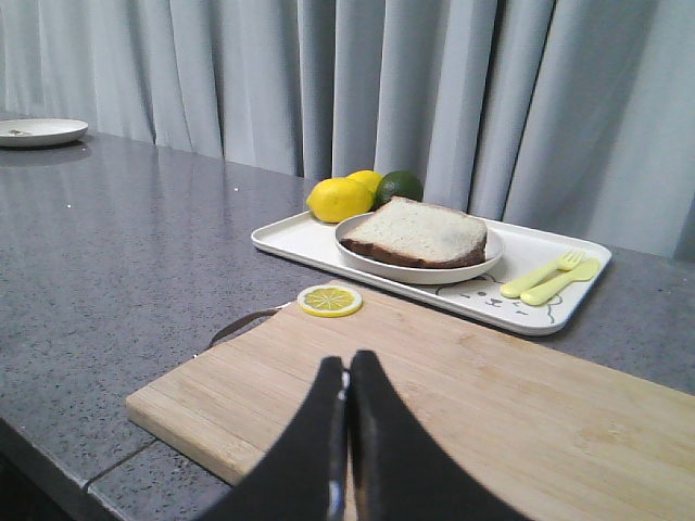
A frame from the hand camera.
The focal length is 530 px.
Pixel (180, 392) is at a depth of 0.357 meters.
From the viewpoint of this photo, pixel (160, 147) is 1.226 meters away.
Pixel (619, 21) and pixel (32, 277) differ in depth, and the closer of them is pixel (32, 277).
